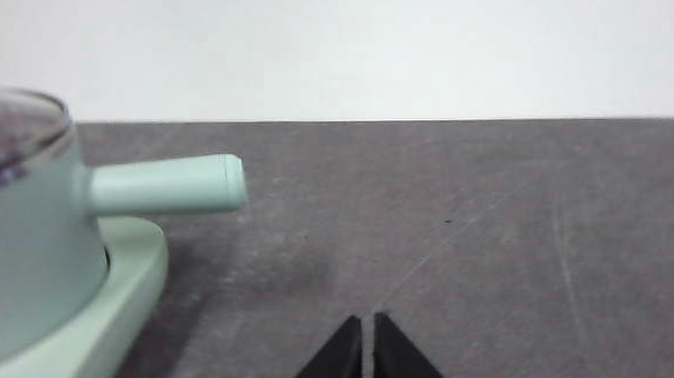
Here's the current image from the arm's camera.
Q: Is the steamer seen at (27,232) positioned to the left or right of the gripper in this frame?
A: Left!
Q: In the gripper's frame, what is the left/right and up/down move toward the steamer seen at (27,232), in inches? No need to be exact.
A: Left by 6 inches; down by 1 inch.
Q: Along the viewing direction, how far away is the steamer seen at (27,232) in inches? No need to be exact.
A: Roughly 9 inches.
